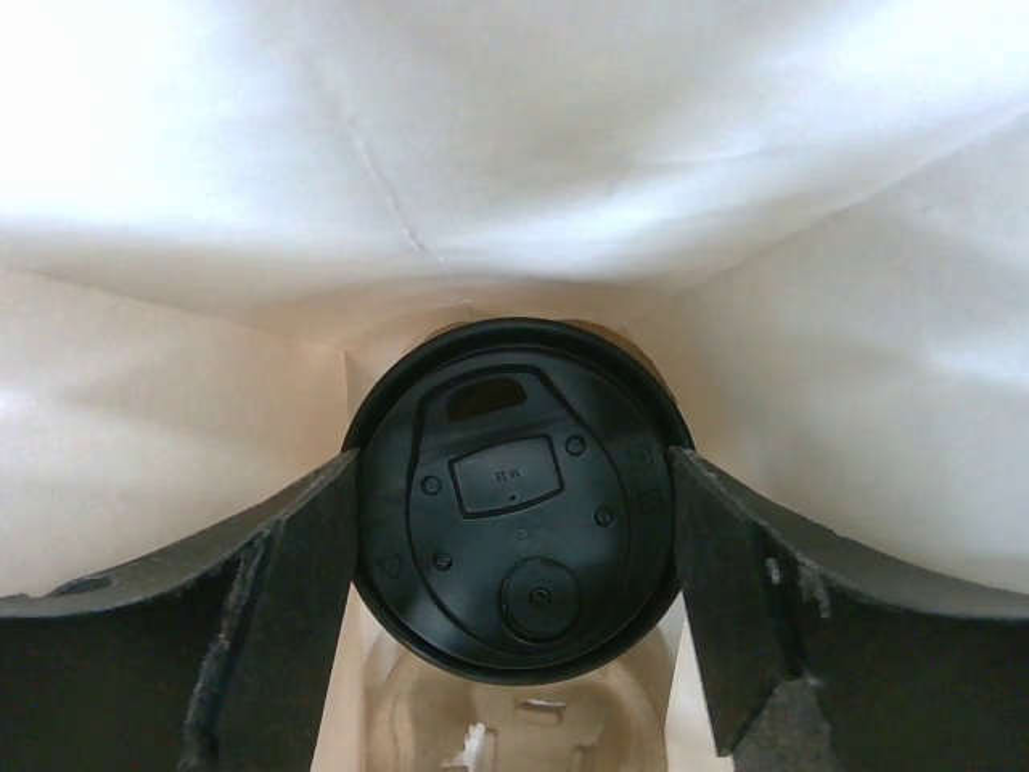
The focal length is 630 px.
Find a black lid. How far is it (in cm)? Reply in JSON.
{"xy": [516, 518], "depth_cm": 15.0}
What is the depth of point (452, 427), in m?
0.156
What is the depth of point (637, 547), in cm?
14.8
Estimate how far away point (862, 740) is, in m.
0.068
